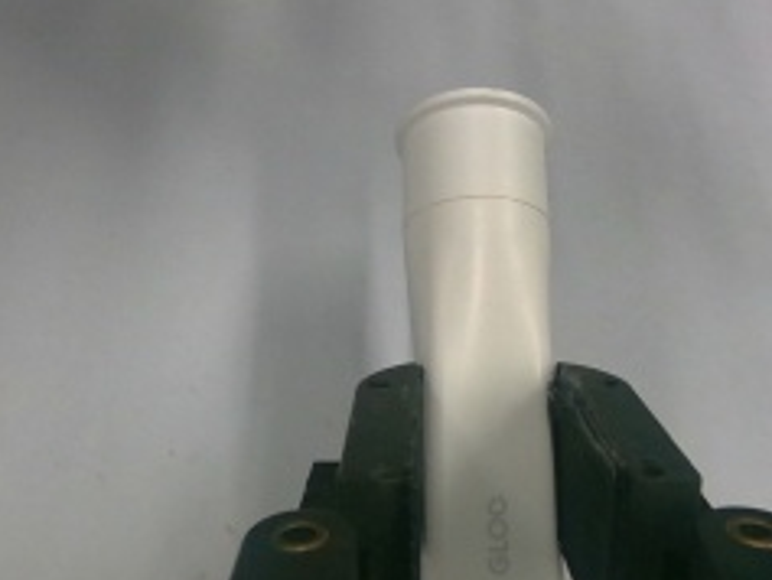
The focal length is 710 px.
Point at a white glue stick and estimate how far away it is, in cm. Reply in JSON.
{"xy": [470, 135], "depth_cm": 11.0}
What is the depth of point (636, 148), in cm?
21.3
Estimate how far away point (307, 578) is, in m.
0.06
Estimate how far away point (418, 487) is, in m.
0.08
